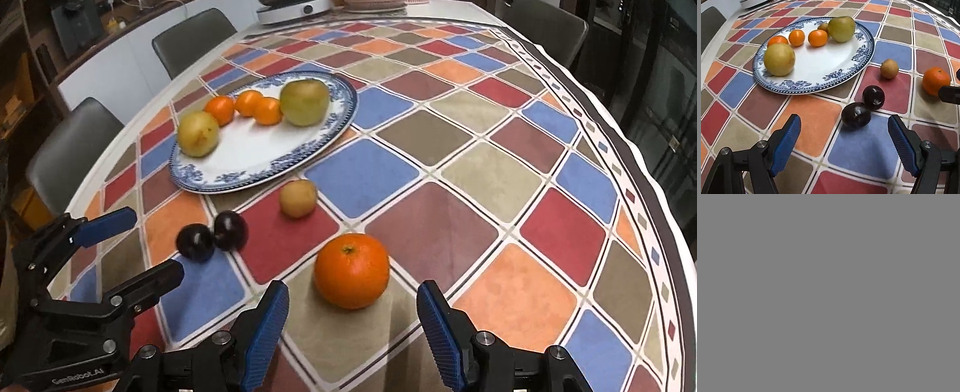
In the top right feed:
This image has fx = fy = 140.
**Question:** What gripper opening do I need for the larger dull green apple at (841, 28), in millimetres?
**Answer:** 47 mm

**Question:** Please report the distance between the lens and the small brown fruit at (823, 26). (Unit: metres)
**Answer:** 0.253 m

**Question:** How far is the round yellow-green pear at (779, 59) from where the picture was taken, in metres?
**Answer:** 0.172 m

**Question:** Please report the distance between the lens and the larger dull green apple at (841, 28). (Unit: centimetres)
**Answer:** 22.2 cm

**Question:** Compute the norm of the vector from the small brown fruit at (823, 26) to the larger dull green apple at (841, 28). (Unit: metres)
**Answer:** 0.050 m

